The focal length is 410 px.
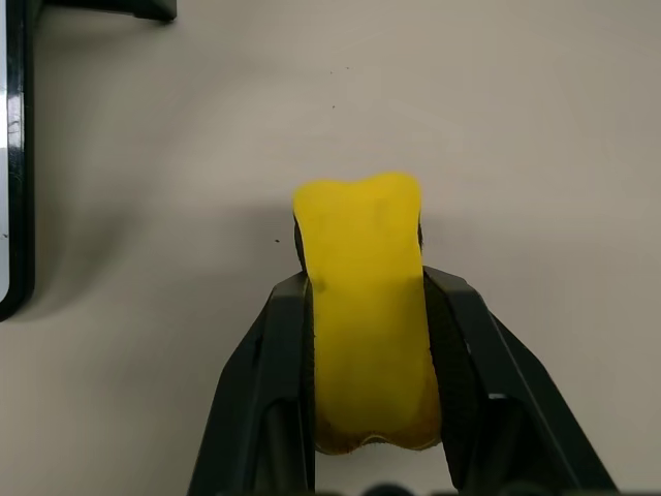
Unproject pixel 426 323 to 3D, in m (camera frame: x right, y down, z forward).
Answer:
(0.022, 0.016, 0.087)

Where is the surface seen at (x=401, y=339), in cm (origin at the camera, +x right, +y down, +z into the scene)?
(1.6, 2.0, 8.6)

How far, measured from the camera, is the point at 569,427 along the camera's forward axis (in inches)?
2.31

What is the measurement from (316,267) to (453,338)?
35mm

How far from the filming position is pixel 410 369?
0.085 meters

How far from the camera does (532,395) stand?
2.42 inches

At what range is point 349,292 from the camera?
3.56 inches

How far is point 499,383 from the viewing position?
6.2 centimetres

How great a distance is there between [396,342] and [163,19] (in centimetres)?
16.4

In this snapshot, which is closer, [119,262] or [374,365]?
[374,365]

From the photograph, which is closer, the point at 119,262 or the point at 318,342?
the point at 318,342

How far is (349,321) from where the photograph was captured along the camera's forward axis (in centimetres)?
8.8

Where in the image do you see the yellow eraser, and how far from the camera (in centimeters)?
(364, 311), 8.9 centimeters

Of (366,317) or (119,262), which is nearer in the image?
(366,317)

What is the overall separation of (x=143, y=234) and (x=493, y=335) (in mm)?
110

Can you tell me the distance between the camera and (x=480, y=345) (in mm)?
67

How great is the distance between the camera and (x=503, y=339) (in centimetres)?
6.9
